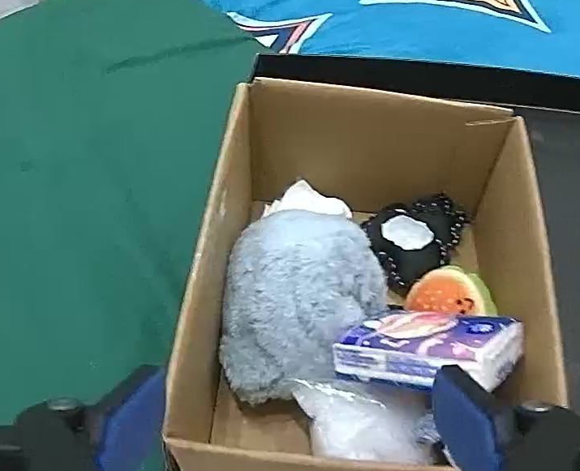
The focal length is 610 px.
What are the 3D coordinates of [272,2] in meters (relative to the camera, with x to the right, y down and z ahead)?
(-0.017, -0.222, 0.546)

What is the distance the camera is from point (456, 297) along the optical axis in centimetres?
29.8

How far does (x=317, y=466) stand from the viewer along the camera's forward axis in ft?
0.65

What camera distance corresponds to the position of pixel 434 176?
34.8 centimetres

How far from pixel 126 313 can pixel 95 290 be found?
0.03 meters

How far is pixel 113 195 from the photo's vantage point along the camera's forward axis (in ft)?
1.35

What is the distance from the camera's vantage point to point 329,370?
0.26 m

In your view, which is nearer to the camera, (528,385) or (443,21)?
(528,385)

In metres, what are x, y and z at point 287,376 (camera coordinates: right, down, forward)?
(-0.001, 0.062, 0.261)

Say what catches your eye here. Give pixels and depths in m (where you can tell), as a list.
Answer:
- watermelon-slice toy (451, 292): 0.301 m
- clear bag (362, 422)
- grey plush (297, 297): 0.262 m
- cardboard box (544, 259): 0.252 m
- tissue pack (427, 353)

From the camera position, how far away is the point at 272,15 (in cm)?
53.6

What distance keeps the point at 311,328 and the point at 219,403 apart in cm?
7.6

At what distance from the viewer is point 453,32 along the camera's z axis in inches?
20.56

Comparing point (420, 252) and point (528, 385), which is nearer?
point (528, 385)

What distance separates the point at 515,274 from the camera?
0.29 m

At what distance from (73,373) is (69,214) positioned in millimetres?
121

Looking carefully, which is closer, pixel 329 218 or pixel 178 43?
pixel 329 218

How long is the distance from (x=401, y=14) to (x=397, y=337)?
38.7 cm
